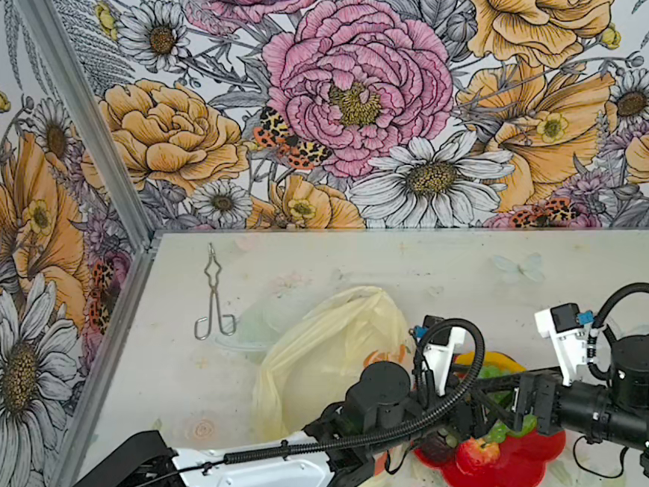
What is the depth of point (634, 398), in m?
0.563
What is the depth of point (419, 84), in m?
1.010
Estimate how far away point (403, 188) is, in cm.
119.1
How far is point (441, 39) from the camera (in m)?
0.955
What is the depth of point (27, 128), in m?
0.887
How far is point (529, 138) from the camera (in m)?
1.101
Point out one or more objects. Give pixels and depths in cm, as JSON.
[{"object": "metal tongs", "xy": [212, 270], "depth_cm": 117.9}]
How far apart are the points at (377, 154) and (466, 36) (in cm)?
28.3
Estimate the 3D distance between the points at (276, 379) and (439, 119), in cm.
55.8
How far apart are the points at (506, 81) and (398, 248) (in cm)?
40.6
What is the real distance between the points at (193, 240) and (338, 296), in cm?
41.6
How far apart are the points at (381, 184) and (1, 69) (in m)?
0.662
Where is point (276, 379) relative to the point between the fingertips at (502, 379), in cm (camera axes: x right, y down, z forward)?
-33.2, 2.5, 15.7
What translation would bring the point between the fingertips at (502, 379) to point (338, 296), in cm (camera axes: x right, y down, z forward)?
-24.5, -10.4, 28.6
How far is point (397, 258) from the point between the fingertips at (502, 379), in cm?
52.6
